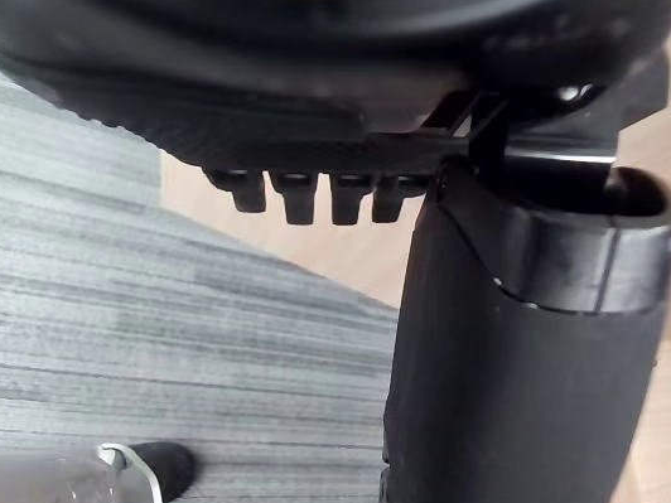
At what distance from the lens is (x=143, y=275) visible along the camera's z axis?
521mm

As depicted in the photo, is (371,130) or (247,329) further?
(247,329)

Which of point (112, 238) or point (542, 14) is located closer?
point (542, 14)

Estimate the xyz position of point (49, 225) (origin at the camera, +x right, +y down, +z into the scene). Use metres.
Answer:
(-0.366, -0.032, 0.510)

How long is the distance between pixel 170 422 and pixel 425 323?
0.49 meters

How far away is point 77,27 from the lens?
0.141 feet

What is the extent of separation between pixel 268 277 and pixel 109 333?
0.21 meters

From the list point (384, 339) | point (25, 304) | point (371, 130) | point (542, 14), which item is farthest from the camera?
point (384, 339)

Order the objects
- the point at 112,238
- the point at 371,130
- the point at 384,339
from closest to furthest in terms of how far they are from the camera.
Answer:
the point at 371,130 < the point at 112,238 < the point at 384,339

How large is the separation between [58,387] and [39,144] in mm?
335

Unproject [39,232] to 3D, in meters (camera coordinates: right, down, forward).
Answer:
(-0.373, -0.022, 0.501)

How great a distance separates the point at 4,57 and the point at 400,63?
47mm

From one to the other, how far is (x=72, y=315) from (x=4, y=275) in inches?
3.47

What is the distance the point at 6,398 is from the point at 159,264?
0.714 feet

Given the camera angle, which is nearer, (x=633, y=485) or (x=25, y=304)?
(x=25, y=304)

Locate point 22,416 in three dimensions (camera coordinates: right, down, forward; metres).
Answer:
(-0.336, 0.178, 0.410)

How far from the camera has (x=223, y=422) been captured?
47.5 centimetres

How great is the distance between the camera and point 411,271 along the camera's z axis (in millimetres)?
64

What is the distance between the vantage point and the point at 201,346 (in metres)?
0.51

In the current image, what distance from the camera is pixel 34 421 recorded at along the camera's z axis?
41.3cm

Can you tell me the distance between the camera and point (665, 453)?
1.804ft

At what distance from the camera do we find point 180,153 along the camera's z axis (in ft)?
0.30

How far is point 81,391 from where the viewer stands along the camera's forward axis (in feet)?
1.44
